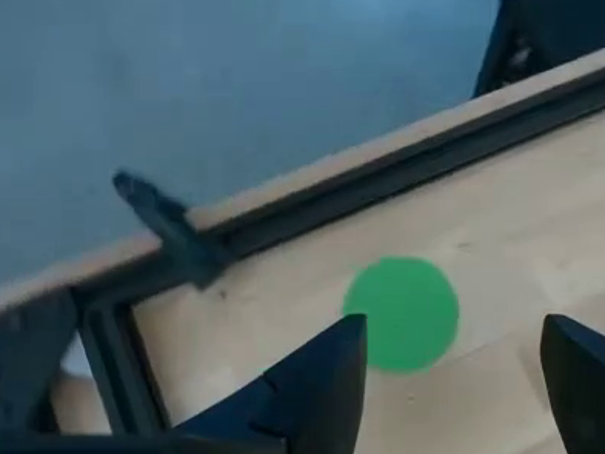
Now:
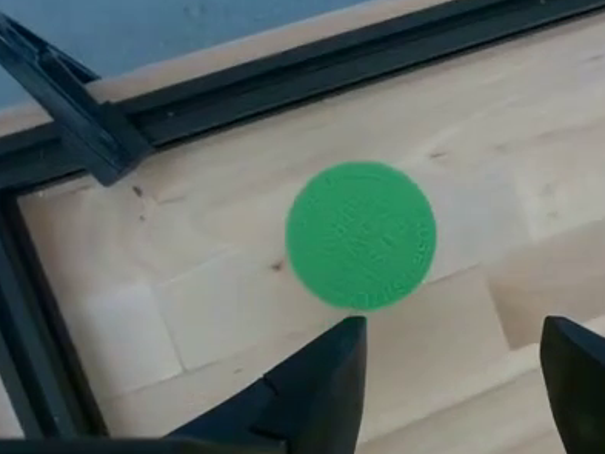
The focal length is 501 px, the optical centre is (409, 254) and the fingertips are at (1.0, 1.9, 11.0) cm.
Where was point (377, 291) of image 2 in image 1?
[414, 359]
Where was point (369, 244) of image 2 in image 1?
[406, 324]
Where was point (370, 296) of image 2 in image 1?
[407, 363]
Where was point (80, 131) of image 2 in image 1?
[182, 250]
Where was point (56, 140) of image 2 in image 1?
[164, 260]
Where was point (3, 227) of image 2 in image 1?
[124, 331]
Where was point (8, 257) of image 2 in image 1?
[127, 353]
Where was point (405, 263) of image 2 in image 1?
[435, 334]
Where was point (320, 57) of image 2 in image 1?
[365, 176]
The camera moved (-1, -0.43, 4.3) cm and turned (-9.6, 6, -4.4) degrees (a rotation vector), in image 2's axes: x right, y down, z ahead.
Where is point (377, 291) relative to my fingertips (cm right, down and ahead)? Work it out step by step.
In image 1: (414, 359)
Lens distortion: small
Without the rotation = (414, 359) rotated by (9.6, -6, 4.4) degrees = (357, 272)
Disparity in x = 357 - 377 = -20 px
Pixels from centre = 357 - 409 = -52 px
Depth = (focal length * move right - pixels from centre * move ahead) / disparity = (501 * (-1) - (-52) * 4.3) / (-20) = (-501 - (-223.6)) / (-20) = -277.4 / (-20) = 13.9 cm
Right of the camera = (x - centre x) * depth / focal length = (377 - 409) * 13.9 / 501 = -0.9 cm
Down from the camera = (y - centre y) * depth / focal length = (291 - 254) * 13.9 / 501 = 1.0 cm
Offset = (right, down, depth) - fingertips = (-0.9, 1.0, 13.9) - (1.0, 1.9, 11.0) = (-1.9, -0.9, 2.9) cm
Would the fingertips close on that exact spot? no
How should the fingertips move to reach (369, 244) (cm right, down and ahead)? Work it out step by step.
In image 1: (406, 324)
Lens distortion: small, but the shift is too small to rely on once the turn is undone
Depth: about 14.5 cm
Right of the camera = (x - centre x) * depth / focal length = (369 - 409) * 14.5 / 501 = -1.2 cm
Down from the camera = (y - centre y) * depth / focal length = (244 - 254) * 14.5 / 501 = -0.3 cm
Offset = (right, down, depth) - fingertips = (-1.2, -0.3, 14.5) - (1.0, 1.9, 11.0) = (-2.2, -2.2, 3.5) cm
Would the fingertips close on that exact spot? no
